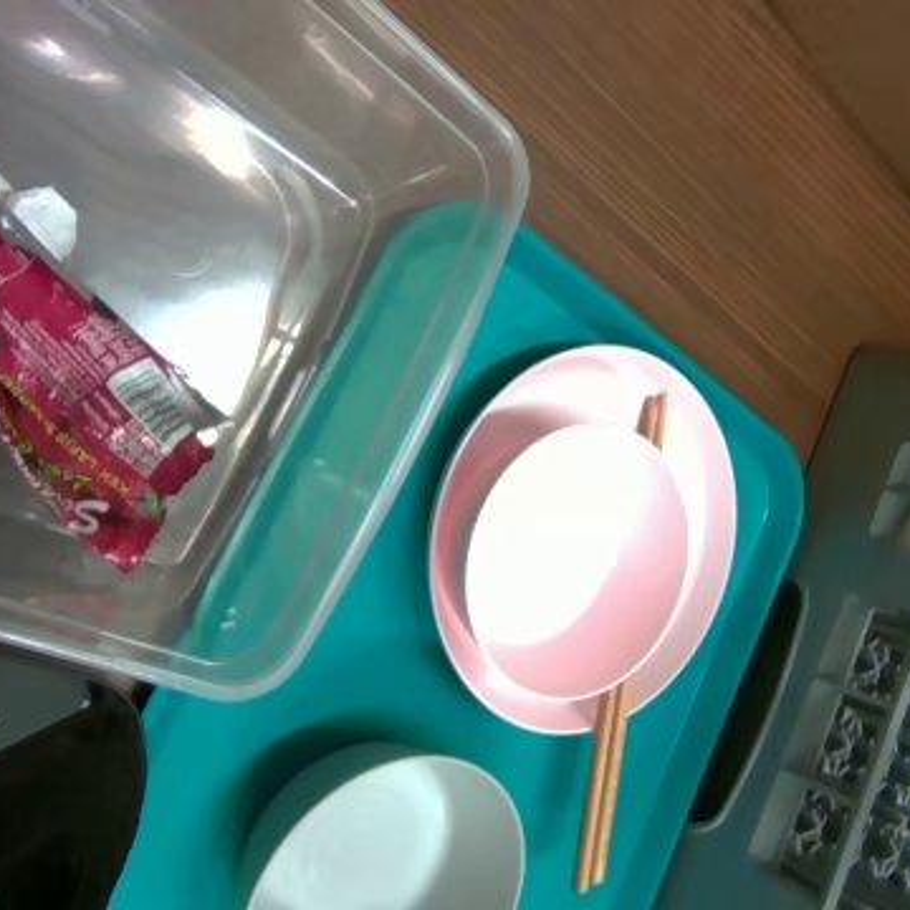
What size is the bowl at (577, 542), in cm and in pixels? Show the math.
Physical span ≈ 12.6 cm
Edge pixels: (576, 425), (576, 698)
Apparent span = 698 - 425 = 273 px
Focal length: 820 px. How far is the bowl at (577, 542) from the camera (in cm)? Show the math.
Distance from the camera = focal length · physical span / apparent span = 820 · 12.6 / 273 = 37.8 cm
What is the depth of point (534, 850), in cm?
41.5
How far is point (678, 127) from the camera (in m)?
0.427
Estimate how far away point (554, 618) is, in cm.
39.6
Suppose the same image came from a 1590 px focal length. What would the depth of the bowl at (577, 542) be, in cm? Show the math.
Distance from the camera = focal length · physical span / apparent span = 1590 · 12.6 / 273 = 73.4 cm
